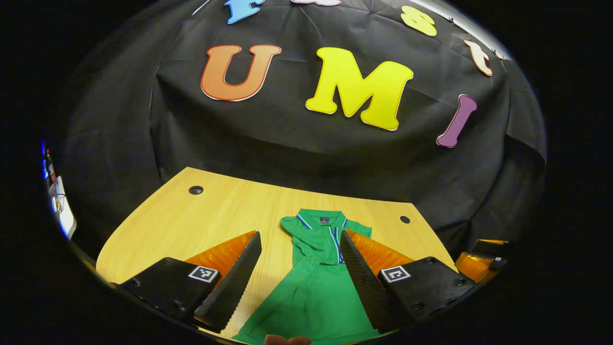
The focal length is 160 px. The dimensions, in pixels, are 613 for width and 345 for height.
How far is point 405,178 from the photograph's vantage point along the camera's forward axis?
0.535m

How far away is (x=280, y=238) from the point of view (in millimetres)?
385

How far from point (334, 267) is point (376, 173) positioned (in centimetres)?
39.1

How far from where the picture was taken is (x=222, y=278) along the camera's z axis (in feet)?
0.209

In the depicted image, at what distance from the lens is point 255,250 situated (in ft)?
0.390

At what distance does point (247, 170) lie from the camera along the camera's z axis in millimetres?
519

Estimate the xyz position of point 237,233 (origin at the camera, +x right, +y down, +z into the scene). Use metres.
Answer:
(-0.190, 0.180, 0.367)

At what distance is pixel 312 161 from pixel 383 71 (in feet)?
1.452

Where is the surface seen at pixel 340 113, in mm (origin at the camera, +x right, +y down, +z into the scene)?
(107, -216, 428)

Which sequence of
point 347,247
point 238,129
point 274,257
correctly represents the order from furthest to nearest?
point 238,129 > point 274,257 > point 347,247

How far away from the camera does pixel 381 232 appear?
0.453 metres

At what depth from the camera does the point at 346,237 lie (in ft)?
0.427

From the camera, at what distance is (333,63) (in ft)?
1.140

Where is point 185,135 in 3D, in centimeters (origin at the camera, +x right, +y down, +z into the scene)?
(-47.3, -17.7, 44.3)

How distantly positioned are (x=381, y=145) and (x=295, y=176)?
1.067ft

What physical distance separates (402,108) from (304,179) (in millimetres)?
458

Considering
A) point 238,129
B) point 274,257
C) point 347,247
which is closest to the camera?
point 347,247

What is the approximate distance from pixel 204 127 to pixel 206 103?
9.8 centimetres

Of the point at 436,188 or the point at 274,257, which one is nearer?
the point at 274,257

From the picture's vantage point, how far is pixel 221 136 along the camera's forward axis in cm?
45.7

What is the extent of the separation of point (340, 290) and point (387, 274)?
0.892ft

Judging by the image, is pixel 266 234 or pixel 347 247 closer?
pixel 347 247
